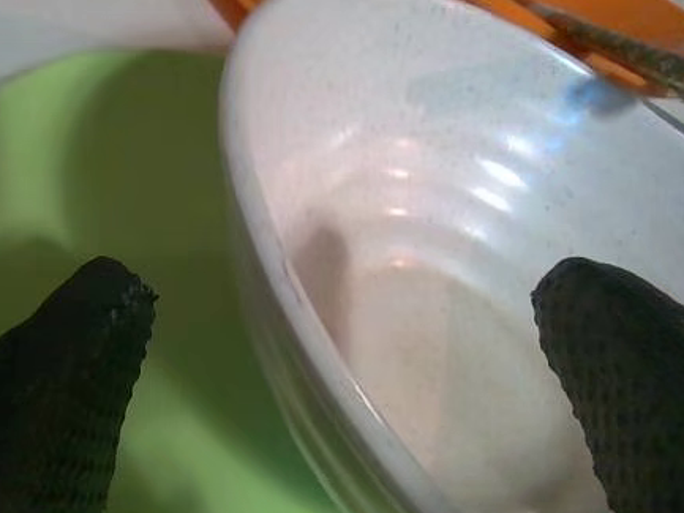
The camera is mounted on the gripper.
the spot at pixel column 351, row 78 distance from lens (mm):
159
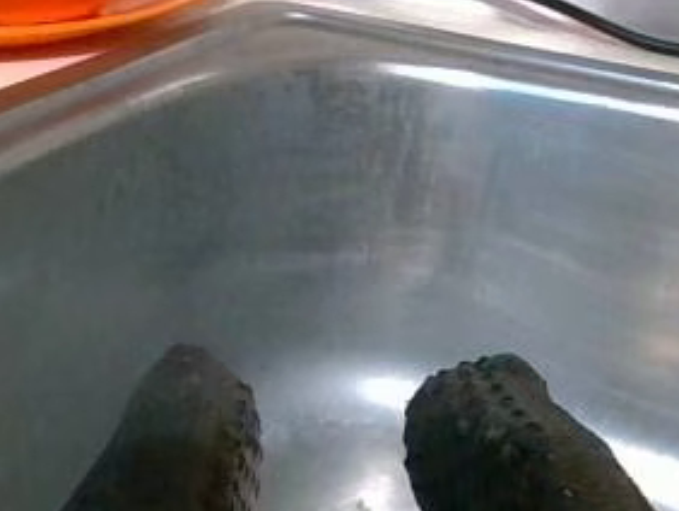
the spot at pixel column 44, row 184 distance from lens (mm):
293
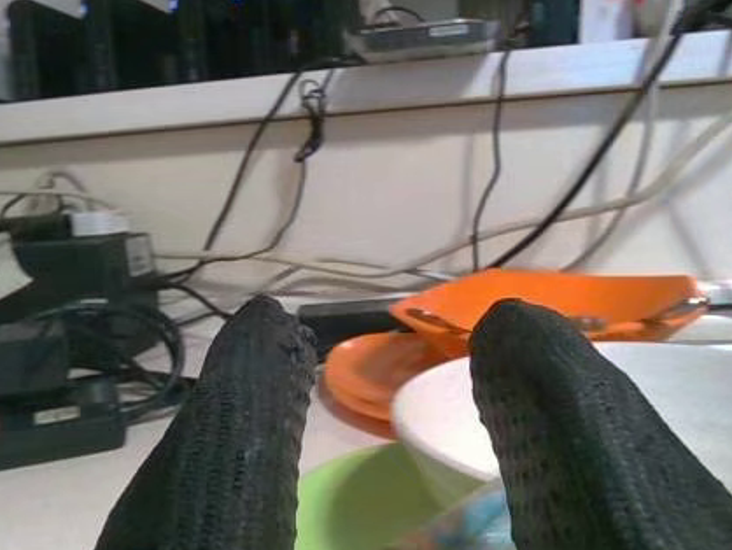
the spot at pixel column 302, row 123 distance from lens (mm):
668
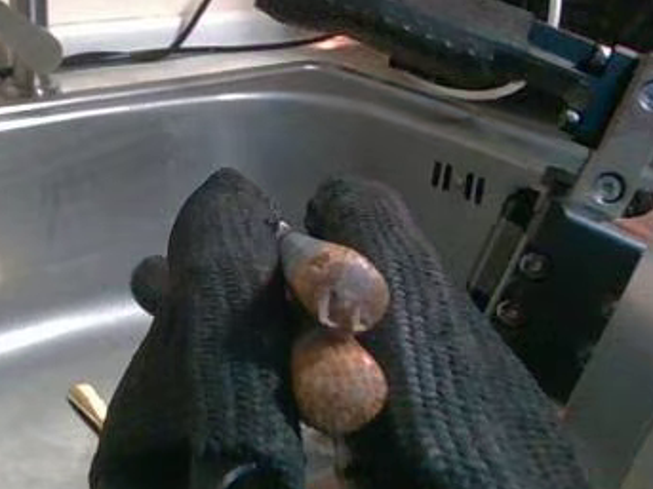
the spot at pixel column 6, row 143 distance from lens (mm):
489
